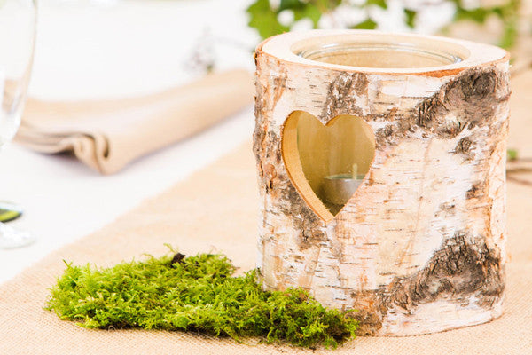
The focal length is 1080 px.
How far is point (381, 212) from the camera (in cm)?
57.4
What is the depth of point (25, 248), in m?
0.736
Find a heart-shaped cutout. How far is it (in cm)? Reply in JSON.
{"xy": [327, 159], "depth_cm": 64.1}
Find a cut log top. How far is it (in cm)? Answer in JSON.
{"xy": [377, 47], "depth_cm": 64.6}
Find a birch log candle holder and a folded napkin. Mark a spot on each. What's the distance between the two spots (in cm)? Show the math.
Birch log candle holder: at (384, 177), depth: about 56.9 cm
Folded napkin: at (133, 120), depth: about 92.1 cm
Difference in the image plane: about 18.2 cm
Depth difference = 92.1 - 56.9 = 35.2 cm
Straight-line distance = sqrt(difference in the image plane^2 + depth difference^2) = sqrt(18.2^2 + 35.2^2) = 39.6 cm
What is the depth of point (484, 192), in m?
0.586
